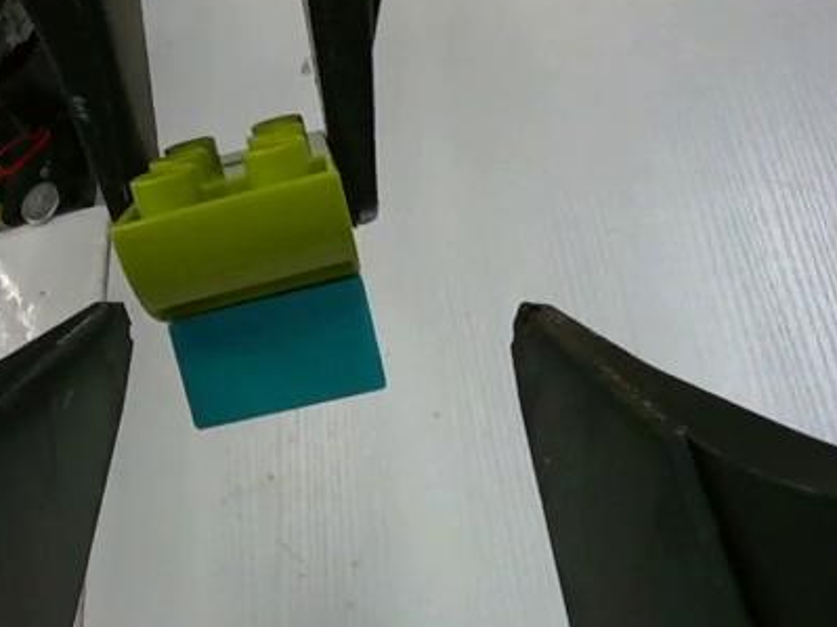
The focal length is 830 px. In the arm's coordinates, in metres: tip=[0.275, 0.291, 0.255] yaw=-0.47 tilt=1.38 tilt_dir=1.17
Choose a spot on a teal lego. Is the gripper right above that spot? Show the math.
Teal lego: at (294, 349)
Going straight down, the gripper lands at: (318, 319)
Error right in the image ≈ 0.005 m (measured in the arm's xy plane; from this camera angle, the point appears left of the landing spot)
Error up in the image ≈ -0.013 m
Image right, in the arm's axes = (cos(yaw), sin(yaw)) = (cos(-0.47), sin(-0.47)) = (0.892, -0.453)
Image up, in the arm's axes = (-sin(yaw), cos(yaw)) = (0.453, 0.892)
Move = error right × image right + error up × image up = 0.005 × (0.892, -0.453) + (-0.013) × (0.453, 0.892) = (-0.001, -0.014) m
Goal = tip + move = (0.275, 0.291) + (-0.001, -0.014) = (0.274, 0.277) m
Length of the move = √((-0.001)² + (-0.014)²) = 0.014 m
Lined up (within 0.02 m)? 0.014 < 0.02, so yes
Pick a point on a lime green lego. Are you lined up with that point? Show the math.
Lime green lego: at (215, 233)
Going straight down, the gripper lands at: (318, 319)
Error right in the image ≈ 0.002 m
Error up in the image ≈ -0.004 m
Image right, in the arm's axes = (cos(yaw), sin(yaw)) = (cos(-0.47), sin(-0.47)) = (0.892, -0.453)
Image up, in the arm's axes = (-sin(yaw), cos(yaw)) = (0.453, 0.892)
Move = error right × image right + error up × image up = 0.002 × (0.892, -0.453) + (-0.004) × (0.453, 0.892) = (0.000, -0.004) m
Goal = tip + move = (0.275, 0.291) + (0.000, -0.004) = (0.275, 0.287) m
Length of the move = √(0.000² + (-0.004)²) = 0.004 m
Lined up (within 0.02 m)? 0.004 < 0.02, so yes
